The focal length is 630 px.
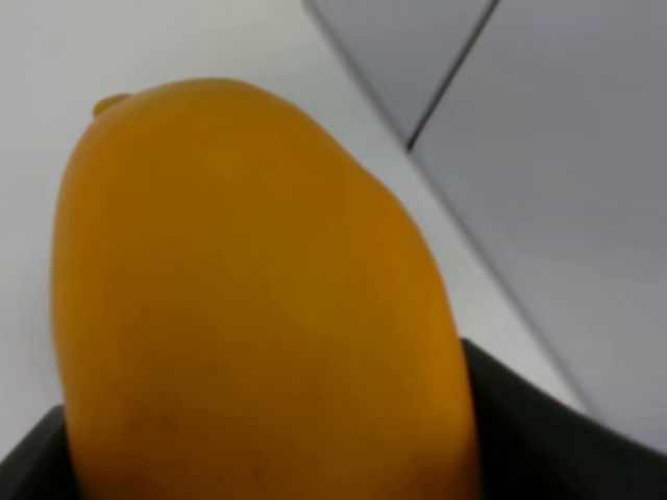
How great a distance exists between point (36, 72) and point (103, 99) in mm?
30

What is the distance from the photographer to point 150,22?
12.46 inches

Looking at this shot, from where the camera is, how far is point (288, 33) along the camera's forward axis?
1.106 ft

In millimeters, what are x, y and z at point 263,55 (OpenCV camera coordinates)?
(-36, -103, 328)

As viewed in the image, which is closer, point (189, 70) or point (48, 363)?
point (48, 363)

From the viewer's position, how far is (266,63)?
1.071ft

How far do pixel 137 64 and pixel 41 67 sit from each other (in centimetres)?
4.2

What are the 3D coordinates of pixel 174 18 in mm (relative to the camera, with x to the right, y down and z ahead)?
(-80, -120, 322)

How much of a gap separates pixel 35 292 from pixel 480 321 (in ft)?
0.63

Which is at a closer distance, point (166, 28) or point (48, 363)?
point (48, 363)

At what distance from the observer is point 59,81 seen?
289 mm

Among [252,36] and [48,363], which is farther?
[252,36]

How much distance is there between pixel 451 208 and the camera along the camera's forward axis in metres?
0.32

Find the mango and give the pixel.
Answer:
[251, 345]

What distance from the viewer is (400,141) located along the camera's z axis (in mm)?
333

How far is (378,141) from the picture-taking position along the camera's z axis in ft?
1.08

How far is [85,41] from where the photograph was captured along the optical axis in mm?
302

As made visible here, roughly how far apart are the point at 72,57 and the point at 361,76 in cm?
14.6
